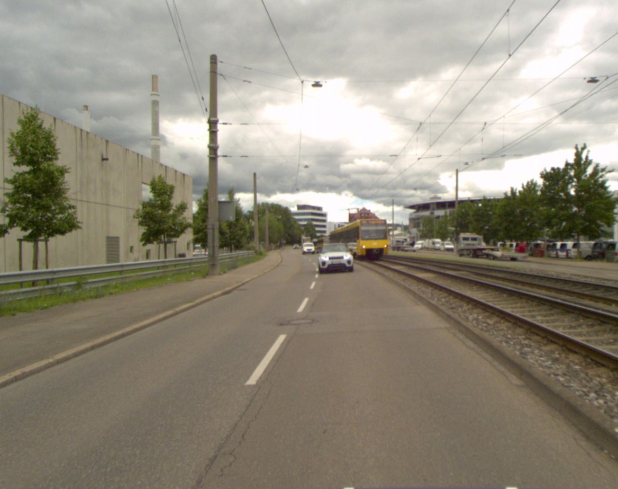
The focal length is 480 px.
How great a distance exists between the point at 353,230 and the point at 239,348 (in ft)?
126

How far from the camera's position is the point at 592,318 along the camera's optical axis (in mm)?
8560

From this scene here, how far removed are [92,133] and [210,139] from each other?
263 inches

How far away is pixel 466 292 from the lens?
14.4m

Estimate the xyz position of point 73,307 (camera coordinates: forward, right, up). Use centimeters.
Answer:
(1347, -620, -168)

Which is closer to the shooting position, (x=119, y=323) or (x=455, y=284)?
(x=119, y=323)

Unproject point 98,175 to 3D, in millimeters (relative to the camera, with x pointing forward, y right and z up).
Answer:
(27092, -11154, 3704)

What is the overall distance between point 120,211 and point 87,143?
16.1 ft

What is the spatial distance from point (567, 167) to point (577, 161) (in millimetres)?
1087

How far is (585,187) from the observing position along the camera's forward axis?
36.3 metres

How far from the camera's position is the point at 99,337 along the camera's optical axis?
9.41m

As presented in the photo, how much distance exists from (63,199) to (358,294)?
10655mm

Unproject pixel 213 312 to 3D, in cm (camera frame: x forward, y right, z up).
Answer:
(1303, -245, -181)

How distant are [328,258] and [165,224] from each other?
8.80 meters

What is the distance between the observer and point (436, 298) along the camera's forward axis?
12.6 metres

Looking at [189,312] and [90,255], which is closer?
[189,312]

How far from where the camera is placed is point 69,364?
753 centimetres

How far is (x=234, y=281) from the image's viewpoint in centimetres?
2200

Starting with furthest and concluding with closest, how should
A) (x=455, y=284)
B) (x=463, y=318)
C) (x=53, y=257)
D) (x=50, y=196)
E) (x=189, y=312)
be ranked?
(x=53, y=257)
(x=455, y=284)
(x=50, y=196)
(x=189, y=312)
(x=463, y=318)

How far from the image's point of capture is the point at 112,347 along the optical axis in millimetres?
8855

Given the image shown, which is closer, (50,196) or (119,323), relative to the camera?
(119,323)

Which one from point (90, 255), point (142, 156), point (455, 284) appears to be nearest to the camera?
point (455, 284)

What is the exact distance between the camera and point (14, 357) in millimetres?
7928
